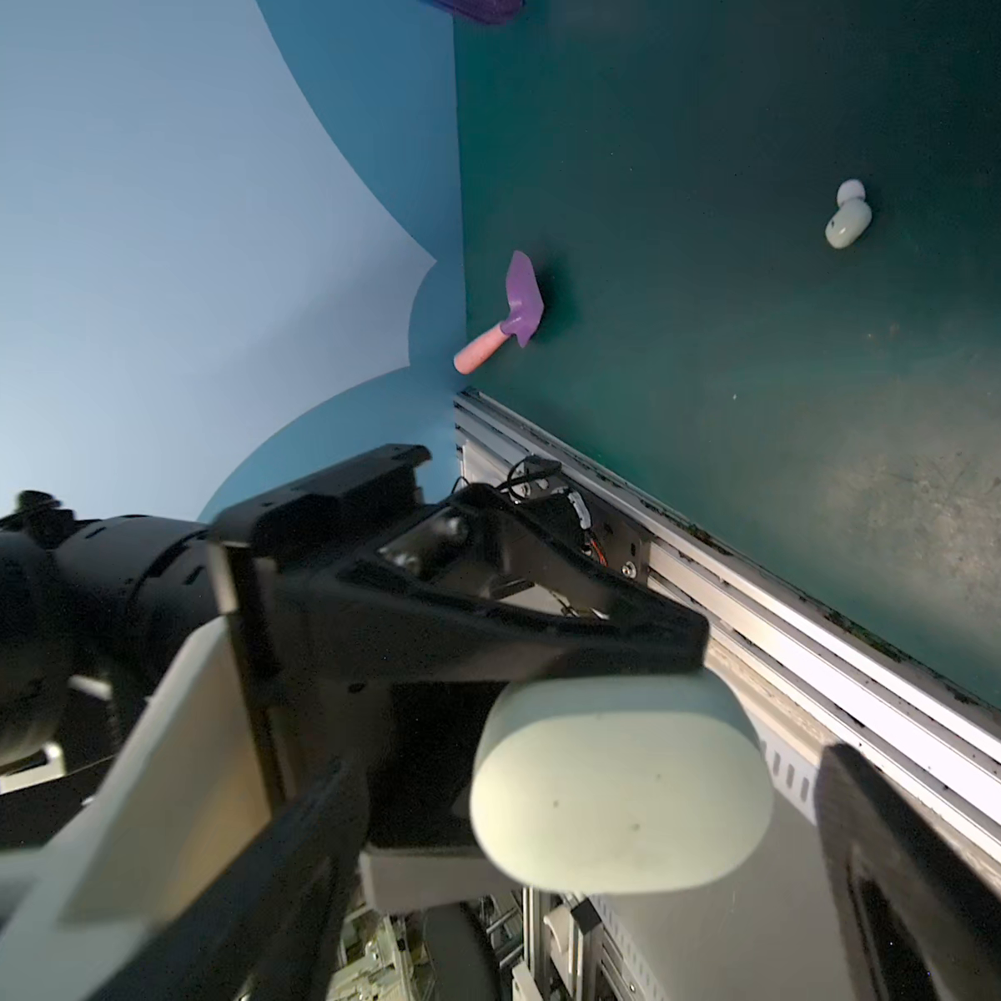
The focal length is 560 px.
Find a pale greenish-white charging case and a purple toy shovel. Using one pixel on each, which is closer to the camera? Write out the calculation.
Pale greenish-white charging case: pixel (618, 779), depth ≈ 10.4 cm
Purple toy shovel: pixel (520, 304), depth ≈ 52.8 cm
Comparison: 10.4 < 52.8
Closer: pale greenish-white charging case
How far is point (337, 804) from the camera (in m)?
0.093
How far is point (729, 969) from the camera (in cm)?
45.9
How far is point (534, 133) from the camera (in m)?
0.490
